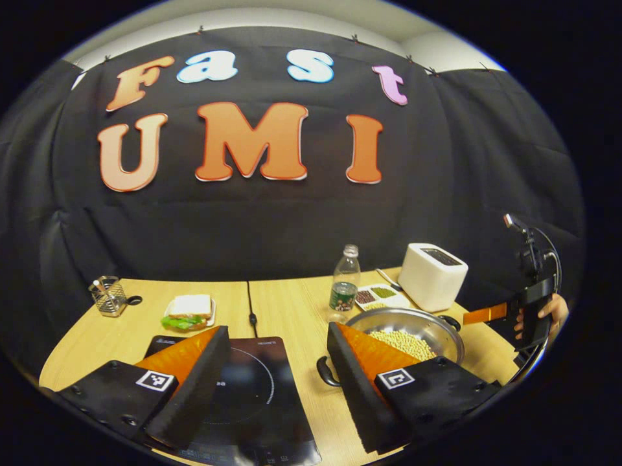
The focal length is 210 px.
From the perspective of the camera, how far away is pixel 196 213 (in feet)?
2.029

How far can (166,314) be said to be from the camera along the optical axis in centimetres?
41.7

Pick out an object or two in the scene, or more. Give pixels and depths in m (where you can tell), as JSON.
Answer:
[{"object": "small wire basket", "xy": [107, 296]}, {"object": "black cable", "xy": [249, 303]}, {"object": "plate", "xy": [212, 319], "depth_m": 0.439}, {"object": "pot", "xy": [421, 321], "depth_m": 0.398}, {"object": "cooktop", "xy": [247, 397]}]

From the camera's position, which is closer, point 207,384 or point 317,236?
point 207,384

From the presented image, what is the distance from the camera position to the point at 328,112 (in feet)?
2.006

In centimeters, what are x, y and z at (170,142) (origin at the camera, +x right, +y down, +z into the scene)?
(-45.2, -35.5, 51.1)

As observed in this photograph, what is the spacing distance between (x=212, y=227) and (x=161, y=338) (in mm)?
452

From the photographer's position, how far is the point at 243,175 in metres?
0.619

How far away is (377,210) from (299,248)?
1.117ft

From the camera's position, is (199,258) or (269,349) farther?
(199,258)

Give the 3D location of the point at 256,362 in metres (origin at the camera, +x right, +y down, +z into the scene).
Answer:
(-0.083, 0.263, 0.292)

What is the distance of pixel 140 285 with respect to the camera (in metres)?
0.535

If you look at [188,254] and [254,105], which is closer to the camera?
[254,105]

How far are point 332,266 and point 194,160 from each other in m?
0.670

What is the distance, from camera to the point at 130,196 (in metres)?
0.523

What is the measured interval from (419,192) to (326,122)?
495mm

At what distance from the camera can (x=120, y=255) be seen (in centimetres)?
58.0

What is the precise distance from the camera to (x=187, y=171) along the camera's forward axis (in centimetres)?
56.3
